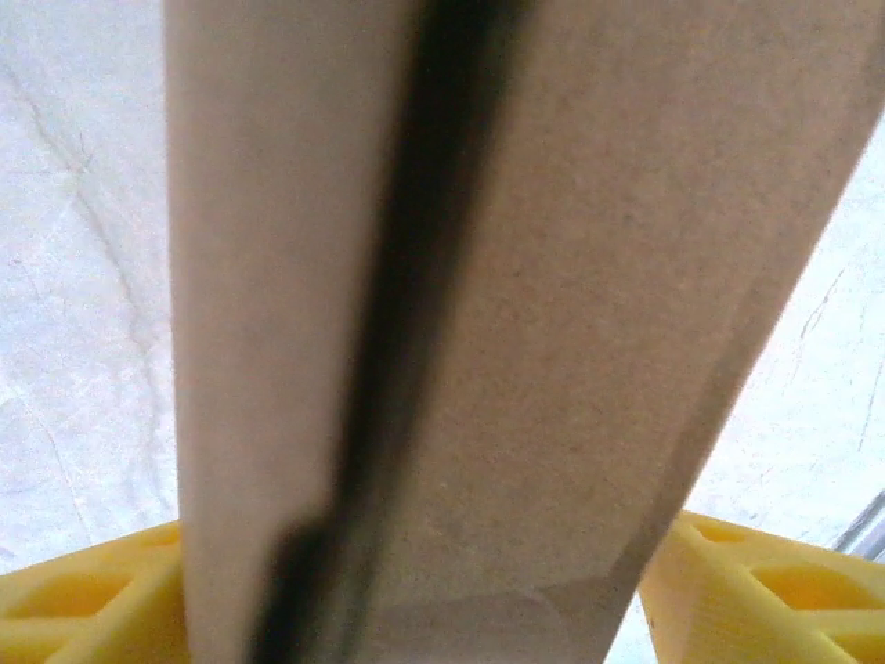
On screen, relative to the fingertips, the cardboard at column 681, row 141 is higher.
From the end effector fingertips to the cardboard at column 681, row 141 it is 0.07 m.
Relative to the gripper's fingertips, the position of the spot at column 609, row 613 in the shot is lower.
